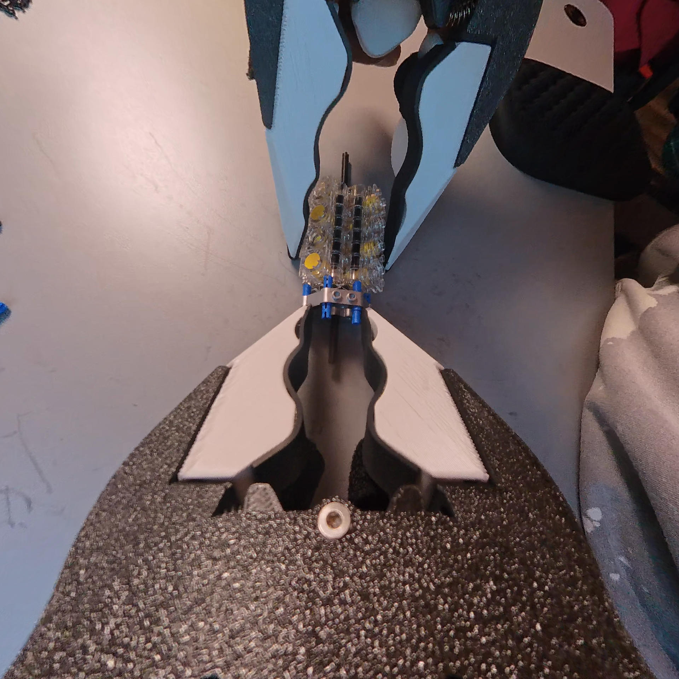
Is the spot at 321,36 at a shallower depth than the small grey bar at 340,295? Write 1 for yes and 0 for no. 1
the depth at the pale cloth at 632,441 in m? approx. 0.155 m
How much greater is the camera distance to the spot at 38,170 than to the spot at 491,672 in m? approx. 0.110 m
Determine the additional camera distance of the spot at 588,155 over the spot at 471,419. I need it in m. approx. 0.180 m
